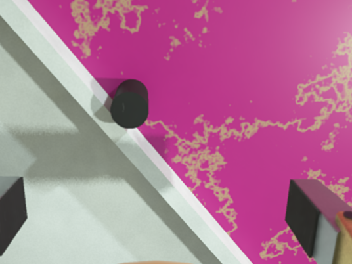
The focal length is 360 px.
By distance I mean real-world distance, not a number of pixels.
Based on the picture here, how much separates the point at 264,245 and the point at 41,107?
0.148 metres

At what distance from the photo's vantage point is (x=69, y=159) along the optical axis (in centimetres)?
18.7

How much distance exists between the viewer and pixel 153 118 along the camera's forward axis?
18.7cm

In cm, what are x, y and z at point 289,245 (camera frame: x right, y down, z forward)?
(6.8, 6.8, 21.8)

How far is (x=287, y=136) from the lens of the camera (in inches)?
7.69

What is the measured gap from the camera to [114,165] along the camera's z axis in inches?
7.47

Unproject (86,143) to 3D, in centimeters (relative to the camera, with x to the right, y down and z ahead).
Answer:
(-4.6, 0.6, 18.5)

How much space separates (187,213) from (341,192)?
93mm

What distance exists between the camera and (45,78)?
0.173 metres

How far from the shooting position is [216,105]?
187 mm

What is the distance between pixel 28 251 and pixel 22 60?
4.24 inches

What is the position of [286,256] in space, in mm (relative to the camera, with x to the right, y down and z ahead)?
(67, 75, 220)

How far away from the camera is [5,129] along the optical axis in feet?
0.588

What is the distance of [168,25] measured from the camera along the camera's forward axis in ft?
0.567

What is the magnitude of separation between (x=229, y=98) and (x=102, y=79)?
0.065 metres

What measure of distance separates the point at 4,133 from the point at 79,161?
0.130 ft

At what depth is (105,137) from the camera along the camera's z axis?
0.185 meters
